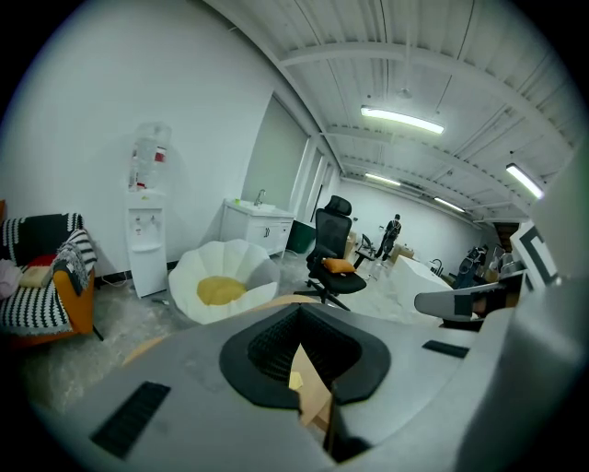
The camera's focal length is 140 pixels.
From this vantage point, how far off is pixel (369,171) (feet)?
13.5 feet
Say the depth of pixel (420,253). Give it in feet.
13.0 feet
In terms of depth, which comes first from the camera: pixel (412,239) or pixel (272,271)?
Pixel (272,271)
Can you tell how far pixel (299,190) is from the camera (feet)?
10.2 feet
What's the z-distance of pixel (230,192) from the camera (feet)?
5.1 feet
What distance is there between pixel (412,239) and pixel (230,192) (feet)?
18.1 feet
Find the distance between pixel (233,172) and the camera. Give it in feet.
4.9 feet
